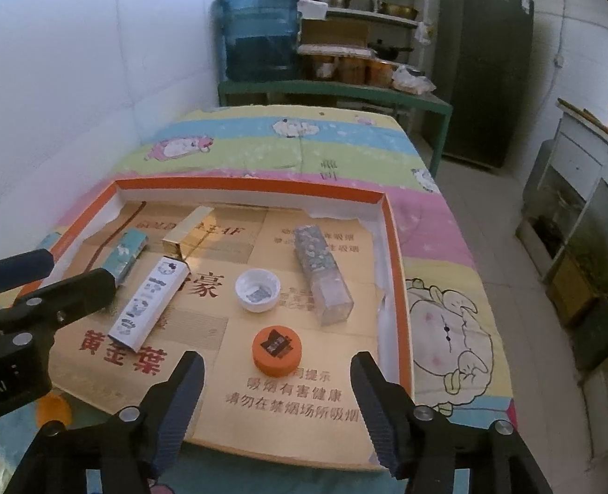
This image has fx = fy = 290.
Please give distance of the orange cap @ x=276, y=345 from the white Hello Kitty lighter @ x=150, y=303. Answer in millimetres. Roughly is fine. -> 93
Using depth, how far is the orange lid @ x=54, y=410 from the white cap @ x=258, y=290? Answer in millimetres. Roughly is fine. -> 171
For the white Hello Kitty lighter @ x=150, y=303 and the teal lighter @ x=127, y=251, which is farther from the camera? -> teal lighter
